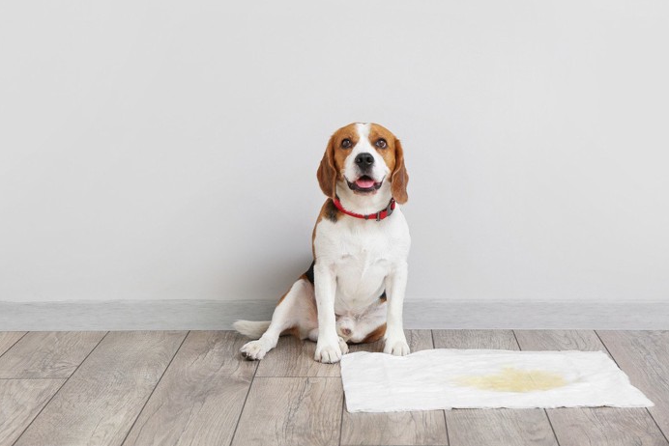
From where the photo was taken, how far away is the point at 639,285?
3.27 m

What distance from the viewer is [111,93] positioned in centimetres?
322

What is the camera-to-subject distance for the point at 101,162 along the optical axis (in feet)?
10.7

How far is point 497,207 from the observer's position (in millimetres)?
3239

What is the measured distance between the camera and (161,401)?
2.54m

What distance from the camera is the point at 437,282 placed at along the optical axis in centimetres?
330

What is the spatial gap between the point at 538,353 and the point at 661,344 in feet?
1.68

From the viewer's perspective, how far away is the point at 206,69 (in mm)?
3196

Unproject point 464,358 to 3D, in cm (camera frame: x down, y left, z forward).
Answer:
(47, -45, 289)

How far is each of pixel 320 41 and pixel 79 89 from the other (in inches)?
37.5

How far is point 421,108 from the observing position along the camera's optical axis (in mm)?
3185

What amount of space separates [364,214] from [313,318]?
0.47 meters

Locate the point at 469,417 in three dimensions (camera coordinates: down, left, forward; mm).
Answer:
(559, -387, 2389)

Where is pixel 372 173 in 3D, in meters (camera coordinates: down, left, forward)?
(-0.17, -0.13, 2.79)

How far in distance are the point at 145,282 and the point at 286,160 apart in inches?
29.6

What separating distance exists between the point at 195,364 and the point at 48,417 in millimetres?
582

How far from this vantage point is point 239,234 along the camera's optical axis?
3305 millimetres

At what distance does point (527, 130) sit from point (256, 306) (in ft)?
4.14
